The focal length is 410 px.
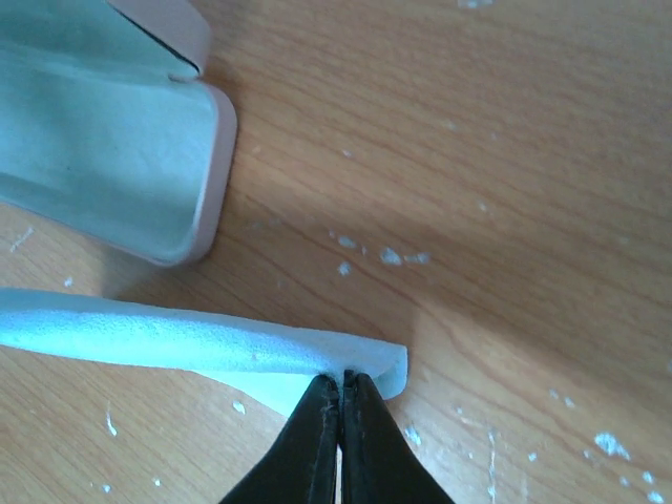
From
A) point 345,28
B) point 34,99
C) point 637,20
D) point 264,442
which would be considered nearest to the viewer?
point 637,20

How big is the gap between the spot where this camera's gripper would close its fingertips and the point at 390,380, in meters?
0.038

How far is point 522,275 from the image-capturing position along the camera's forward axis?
0.394ft

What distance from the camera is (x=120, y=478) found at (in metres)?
0.186

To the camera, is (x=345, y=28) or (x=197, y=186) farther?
(x=197, y=186)

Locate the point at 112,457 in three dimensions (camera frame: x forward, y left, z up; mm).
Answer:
(187, 103, -95)

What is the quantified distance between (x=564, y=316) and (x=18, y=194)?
8.96 inches

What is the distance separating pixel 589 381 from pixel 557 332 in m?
0.016

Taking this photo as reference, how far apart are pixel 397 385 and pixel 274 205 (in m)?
0.075

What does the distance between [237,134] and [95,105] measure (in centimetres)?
7.4

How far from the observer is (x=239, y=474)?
0.161 m

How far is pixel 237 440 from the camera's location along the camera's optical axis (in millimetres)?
161

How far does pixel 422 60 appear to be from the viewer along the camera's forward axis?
0.127 m

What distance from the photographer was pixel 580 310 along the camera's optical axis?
115mm

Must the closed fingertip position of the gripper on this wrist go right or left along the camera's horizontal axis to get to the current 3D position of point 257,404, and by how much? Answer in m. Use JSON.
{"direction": "left", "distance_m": 0.031}

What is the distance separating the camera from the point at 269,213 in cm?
14.9

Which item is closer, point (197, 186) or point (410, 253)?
point (410, 253)

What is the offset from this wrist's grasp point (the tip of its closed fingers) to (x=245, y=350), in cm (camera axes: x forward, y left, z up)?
(0.5, 2.4, 0.8)

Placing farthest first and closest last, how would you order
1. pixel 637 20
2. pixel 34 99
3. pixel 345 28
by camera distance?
pixel 34 99 → pixel 345 28 → pixel 637 20

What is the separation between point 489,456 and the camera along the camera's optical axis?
12.6 centimetres

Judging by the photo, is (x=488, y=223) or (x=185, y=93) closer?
(x=488, y=223)

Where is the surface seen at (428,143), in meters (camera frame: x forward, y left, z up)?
(0.128, -0.029, 0.033)

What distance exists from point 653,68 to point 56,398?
10.51 inches

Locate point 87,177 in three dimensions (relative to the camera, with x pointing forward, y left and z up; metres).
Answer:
(0.179, 0.109, 0.032)

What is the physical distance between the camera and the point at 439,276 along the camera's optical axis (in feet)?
0.423

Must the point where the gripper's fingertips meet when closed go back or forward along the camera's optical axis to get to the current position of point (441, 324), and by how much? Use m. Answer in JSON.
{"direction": "forward", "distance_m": 0.034}

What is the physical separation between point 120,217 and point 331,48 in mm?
108
